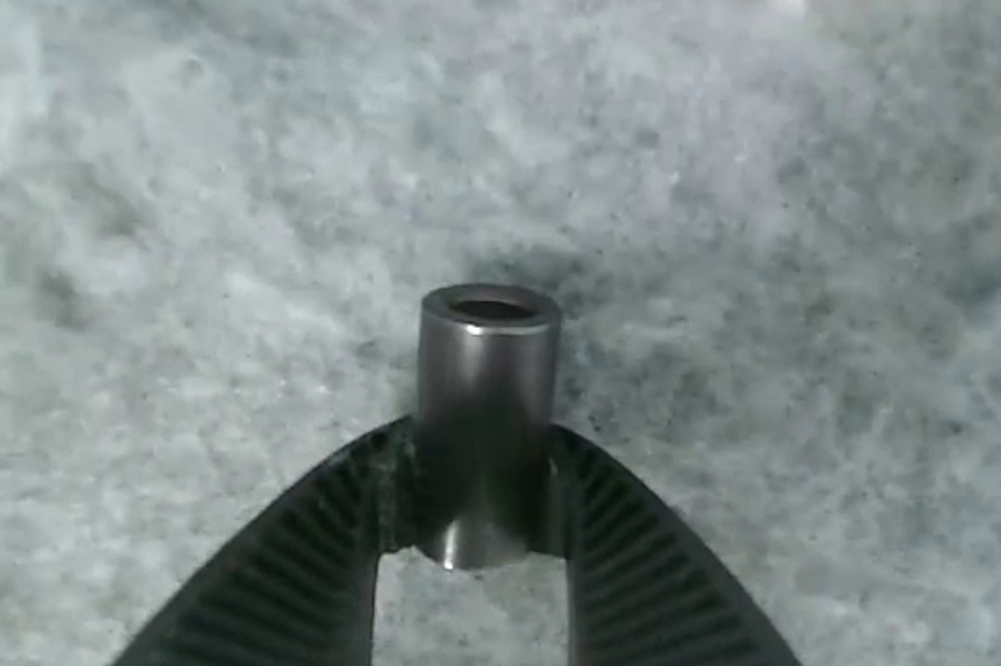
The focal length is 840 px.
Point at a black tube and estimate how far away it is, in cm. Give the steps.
Pixel: (489, 335)
Edges: (473, 567), (493, 285)
Size in the image = √((493 - 473)² + (567 - 285)²) = 283 px
True size ≈ 3.8 cm
Depth = focal length · true size / size in the image = 840 · 3.8 / 283 = 11.3 cm
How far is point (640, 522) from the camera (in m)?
0.103
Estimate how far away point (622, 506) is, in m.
0.106
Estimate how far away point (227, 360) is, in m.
0.122
